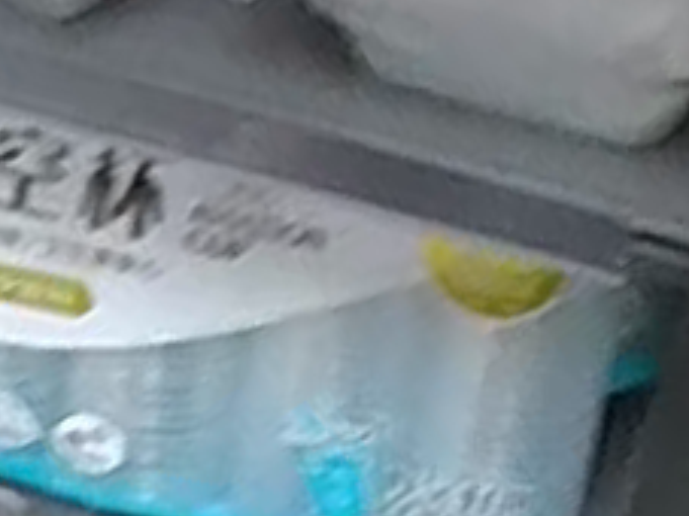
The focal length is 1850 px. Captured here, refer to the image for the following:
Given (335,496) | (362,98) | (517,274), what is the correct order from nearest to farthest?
(362,98)
(517,274)
(335,496)

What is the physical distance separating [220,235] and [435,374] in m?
0.09

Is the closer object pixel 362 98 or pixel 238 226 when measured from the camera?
pixel 362 98

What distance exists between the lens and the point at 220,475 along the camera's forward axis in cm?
68.6

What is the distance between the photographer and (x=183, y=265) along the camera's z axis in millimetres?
634

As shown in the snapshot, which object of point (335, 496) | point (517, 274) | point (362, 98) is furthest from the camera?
point (335, 496)

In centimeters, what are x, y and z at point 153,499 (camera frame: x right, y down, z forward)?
(-7.1, 9.0, 69.4)

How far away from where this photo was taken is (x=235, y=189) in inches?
24.37

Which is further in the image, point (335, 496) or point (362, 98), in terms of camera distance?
point (335, 496)

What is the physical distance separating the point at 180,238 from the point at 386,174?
0.18 meters

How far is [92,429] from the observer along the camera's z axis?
0.67 metres

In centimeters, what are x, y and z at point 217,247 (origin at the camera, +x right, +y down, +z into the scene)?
(-4.3, -0.3, 62.7)

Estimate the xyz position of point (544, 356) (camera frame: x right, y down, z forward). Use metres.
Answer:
(0.069, 0.034, 0.636)

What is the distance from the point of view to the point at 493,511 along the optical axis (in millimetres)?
654

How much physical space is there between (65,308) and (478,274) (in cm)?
14.8

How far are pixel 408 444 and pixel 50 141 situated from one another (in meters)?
0.16

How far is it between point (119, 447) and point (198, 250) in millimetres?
90

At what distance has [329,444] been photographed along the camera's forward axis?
65.7 centimetres

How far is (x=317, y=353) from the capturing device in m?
0.66

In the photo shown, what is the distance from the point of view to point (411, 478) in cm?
65.4

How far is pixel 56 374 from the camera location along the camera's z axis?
2.215 feet

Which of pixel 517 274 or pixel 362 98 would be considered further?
pixel 517 274

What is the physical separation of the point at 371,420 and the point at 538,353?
66 mm
